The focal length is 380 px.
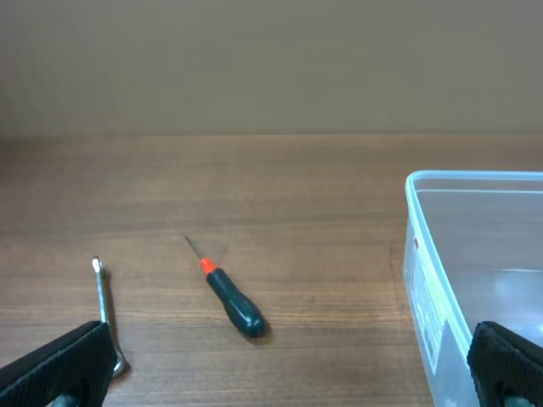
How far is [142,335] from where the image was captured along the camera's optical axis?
0.995 ft

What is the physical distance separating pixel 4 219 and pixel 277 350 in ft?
1.209

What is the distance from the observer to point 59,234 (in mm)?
423

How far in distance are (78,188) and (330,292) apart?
1.193 feet

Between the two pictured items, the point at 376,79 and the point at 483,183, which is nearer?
the point at 483,183

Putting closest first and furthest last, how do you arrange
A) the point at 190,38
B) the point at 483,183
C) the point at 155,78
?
the point at 483,183, the point at 190,38, the point at 155,78

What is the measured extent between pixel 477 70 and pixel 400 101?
0.390 ft

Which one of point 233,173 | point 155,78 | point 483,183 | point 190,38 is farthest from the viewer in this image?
point 155,78

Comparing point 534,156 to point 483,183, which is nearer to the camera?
point 483,183

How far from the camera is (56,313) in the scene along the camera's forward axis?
328mm

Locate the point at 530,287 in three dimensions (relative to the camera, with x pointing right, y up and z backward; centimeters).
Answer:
(22.9, -7.5, -31.7)

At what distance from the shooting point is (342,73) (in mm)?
567

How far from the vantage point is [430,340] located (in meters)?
0.236

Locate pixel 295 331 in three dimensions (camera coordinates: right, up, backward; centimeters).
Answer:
(2.0, -10.2, -29.7)

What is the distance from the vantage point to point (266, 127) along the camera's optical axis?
624 mm

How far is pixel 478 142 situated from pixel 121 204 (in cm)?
52.3

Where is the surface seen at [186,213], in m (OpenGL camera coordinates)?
(-0.098, -0.012, -0.445)

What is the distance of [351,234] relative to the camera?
0.395 m

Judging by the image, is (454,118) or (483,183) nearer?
(483,183)

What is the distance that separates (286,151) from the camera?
22.29 inches

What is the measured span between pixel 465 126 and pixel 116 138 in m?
0.571

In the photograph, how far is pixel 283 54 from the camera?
1.833 ft

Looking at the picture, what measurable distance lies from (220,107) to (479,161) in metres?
0.400
